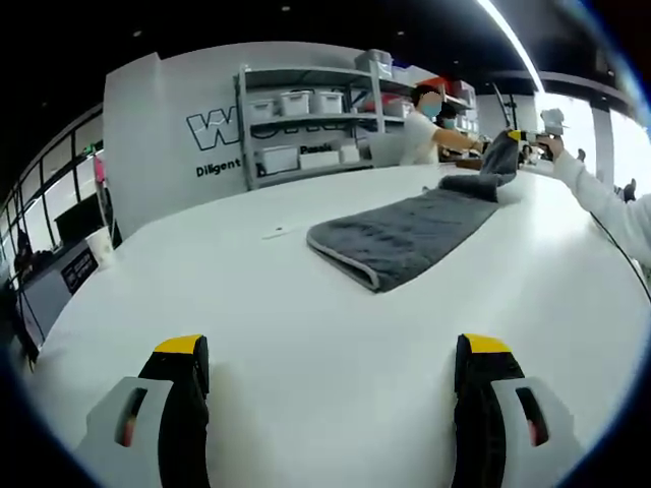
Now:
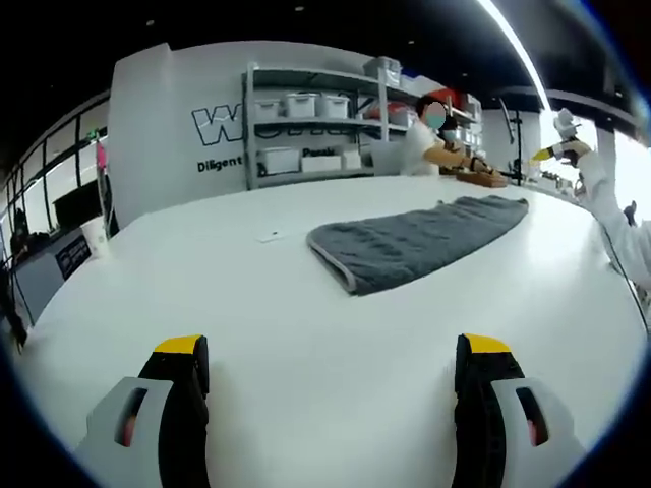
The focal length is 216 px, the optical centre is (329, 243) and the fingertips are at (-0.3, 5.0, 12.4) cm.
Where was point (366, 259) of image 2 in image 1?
[380, 253]
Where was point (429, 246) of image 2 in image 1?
[439, 233]
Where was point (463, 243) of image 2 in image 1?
[471, 227]
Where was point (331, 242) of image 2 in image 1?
[340, 240]
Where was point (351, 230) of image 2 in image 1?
[354, 225]
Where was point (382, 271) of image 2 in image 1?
[402, 264]
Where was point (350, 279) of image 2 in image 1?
[372, 275]
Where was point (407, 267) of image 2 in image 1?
[424, 256]
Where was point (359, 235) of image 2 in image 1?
[364, 229]
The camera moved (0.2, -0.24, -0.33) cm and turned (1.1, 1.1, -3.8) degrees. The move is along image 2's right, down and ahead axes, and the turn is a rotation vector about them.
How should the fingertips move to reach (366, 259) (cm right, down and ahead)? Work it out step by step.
Match in image 1: (380, 253)
Lens distortion: small
Without the rotation = (380, 253) rotated by (-1.1, -1.1, 3.8) degrees = (375, 260)
Parallax in x = 375 - 366 = 9 px, too small to triangulate
Estimated depth ≈ 22.2 cm
Right of the camera = (x - centre x) * depth / focal length = (366 - 329) * 22.2 / 216 = 3.8 cm
Down from the camera = (y - centre y) * depth / focal length = (259 - 243) * 22.2 / 216 = 1.6 cm
Offset = (right, down, depth) - fingertips = (3.8, 1.6, 22.2) - (-0.3, 5.0, 12.4) = (4.1, -3.4, 9.8) cm
Between the fingers? no
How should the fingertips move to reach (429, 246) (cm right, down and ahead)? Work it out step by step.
Match in image 1: (439, 233)
Lens distortion: small
Without the rotation = (439, 233) rotated by (-1.1, -1.1, 3.8) degrees = (434, 244)
Parallax in x = 434 - 429 = 5 px, too small to triangulate
Estimated depth ≈ 24.5 cm
Right of the camera ≈ 12.2 cm
Down from the camera ≈ 0.3 cm
Offset = (right, down, depth) - fingertips = (12.2, 0.3, 24.5) - (-0.3, 5.0, 12.4) = (12.5, -4.7, 12.1) cm
Between the fingers? no
